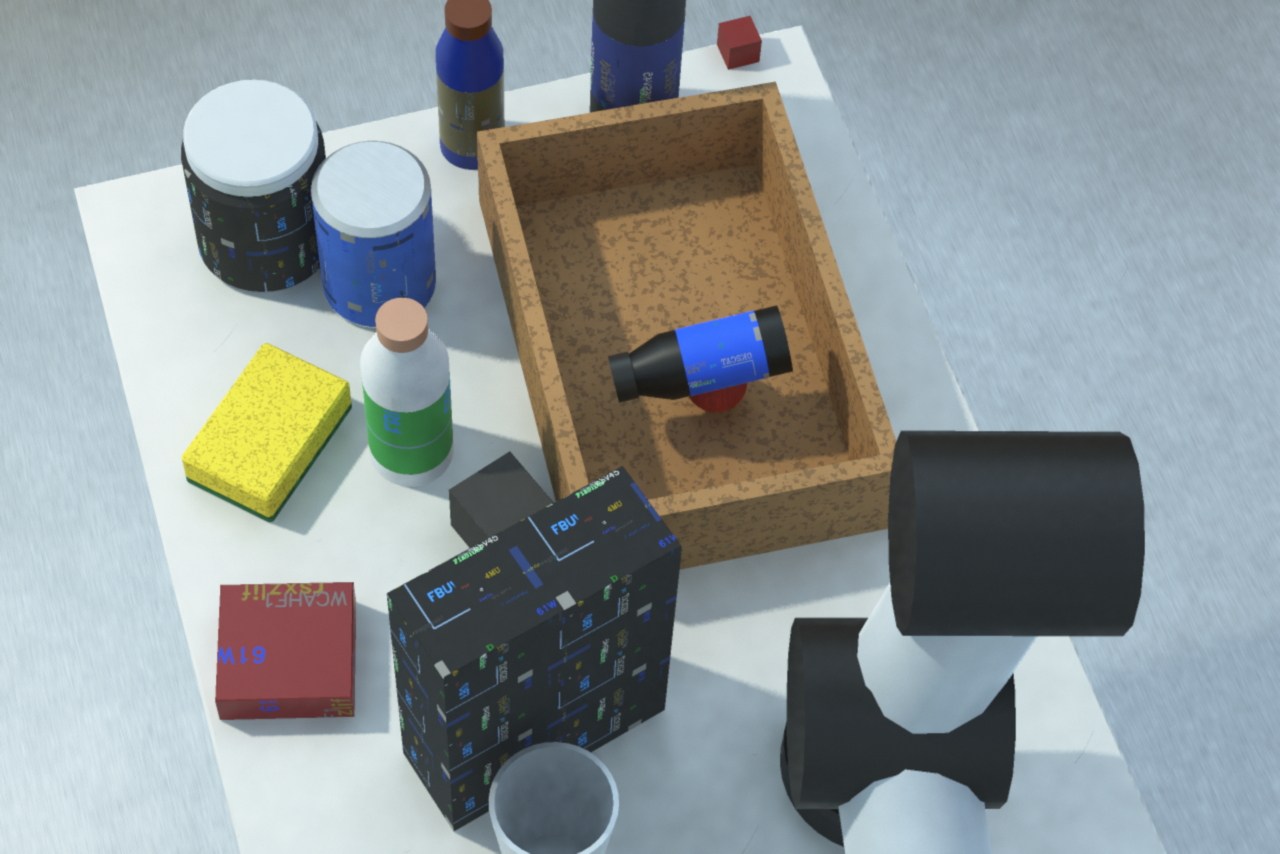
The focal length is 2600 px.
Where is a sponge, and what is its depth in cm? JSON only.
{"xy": [267, 432], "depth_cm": 160.8}
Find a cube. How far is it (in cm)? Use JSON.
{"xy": [494, 500], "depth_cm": 157.1}
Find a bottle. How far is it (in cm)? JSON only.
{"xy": [468, 80], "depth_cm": 167.1}
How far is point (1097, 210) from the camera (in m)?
2.724
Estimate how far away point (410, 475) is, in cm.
161.4
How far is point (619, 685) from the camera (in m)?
1.480
